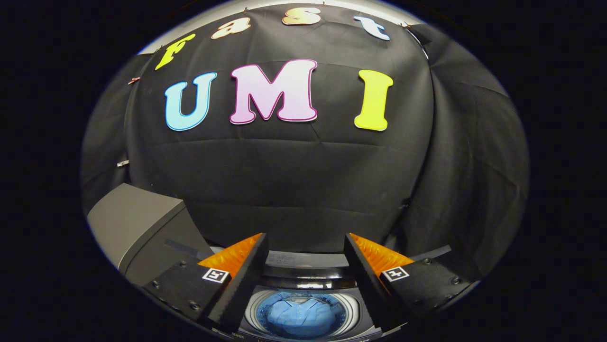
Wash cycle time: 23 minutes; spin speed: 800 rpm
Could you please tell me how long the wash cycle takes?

23 minutes

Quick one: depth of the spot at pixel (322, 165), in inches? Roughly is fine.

Approximately 25in

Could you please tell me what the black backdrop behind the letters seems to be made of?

Fabric

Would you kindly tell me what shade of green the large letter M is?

It's pinkish-purple, not green

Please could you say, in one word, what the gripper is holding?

Nothing

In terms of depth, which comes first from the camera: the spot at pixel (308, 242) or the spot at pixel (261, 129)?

The spot at pixel (261, 129)

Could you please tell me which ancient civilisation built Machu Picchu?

The Inca

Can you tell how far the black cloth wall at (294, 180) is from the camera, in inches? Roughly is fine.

Approximately 26in

